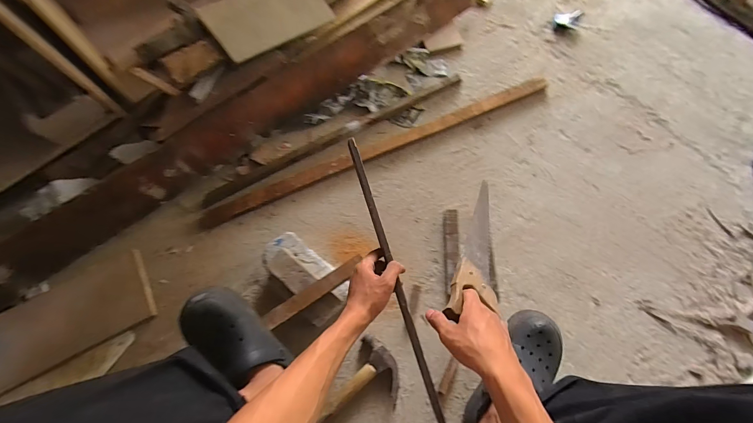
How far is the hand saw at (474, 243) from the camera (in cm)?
60.3
